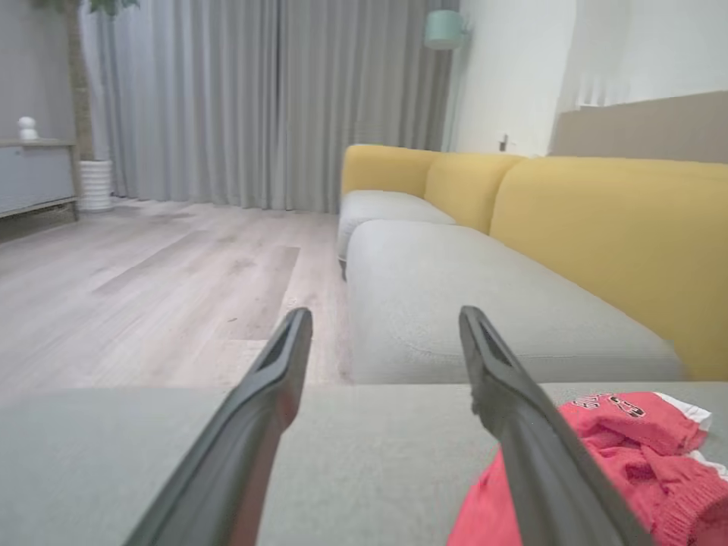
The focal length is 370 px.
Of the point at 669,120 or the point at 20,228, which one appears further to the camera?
the point at 20,228

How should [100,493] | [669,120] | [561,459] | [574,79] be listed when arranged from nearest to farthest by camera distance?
[561,459], [100,493], [669,120], [574,79]

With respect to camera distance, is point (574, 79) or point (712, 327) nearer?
point (712, 327)

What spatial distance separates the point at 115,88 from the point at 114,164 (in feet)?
2.055

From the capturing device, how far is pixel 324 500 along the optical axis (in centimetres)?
24.9

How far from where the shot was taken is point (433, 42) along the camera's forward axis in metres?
2.908

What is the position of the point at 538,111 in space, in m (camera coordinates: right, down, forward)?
(0.885, -0.820, 1.857)

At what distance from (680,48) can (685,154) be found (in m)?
0.682

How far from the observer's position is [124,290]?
4.916 feet

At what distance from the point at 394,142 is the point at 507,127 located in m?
1.479

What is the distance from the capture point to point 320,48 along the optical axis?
324.8cm

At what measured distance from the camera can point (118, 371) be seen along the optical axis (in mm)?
989

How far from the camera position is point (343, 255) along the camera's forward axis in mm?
1759

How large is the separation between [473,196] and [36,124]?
281.6 centimetres

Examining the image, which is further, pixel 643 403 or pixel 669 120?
pixel 669 120

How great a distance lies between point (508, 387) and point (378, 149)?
2824mm

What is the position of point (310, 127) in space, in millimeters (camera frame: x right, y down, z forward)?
(-477, -1315, 3422)

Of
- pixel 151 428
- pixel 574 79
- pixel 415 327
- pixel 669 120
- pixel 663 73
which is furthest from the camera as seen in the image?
pixel 574 79

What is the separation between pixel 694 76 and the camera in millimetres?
1296

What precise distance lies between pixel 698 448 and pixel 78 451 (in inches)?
21.32

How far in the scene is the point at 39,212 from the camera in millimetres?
2583

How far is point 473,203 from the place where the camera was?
1.780 meters

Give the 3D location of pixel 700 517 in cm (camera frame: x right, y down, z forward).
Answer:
(19.2, 14.0, 18.6)
